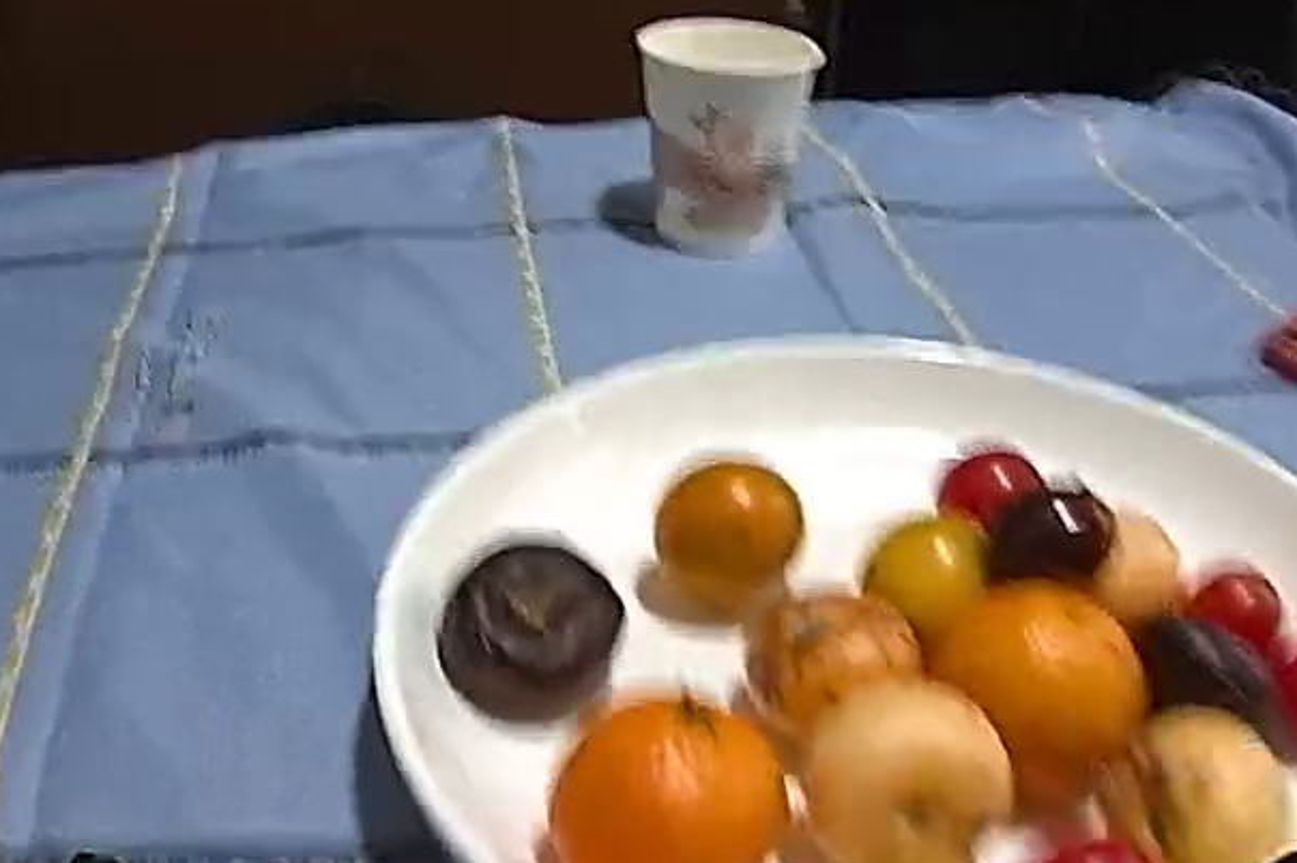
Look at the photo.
### If the dark brown fruit at (x=529, y=623) were moved to exactly where the paper cup is, would it look bigger in the photo?
No

### If fog creeps into the image from the bottom edge, which of the dark brown fruit at (x=529, y=623) or the paper cup is swallowed first?
The dark brown fruit

### Which direction should the paper cup be pushed, away from the camera or toward the camera, so it ends up the same distance from the lens as the dark brown fruit at (x=529, y=623)?
Toward the camera

### With pixel rows counted downward from the top edge, which has the larger row number, the paper cup or the dark brown fruit at (x=529, y=623)?
The dark brown fruit

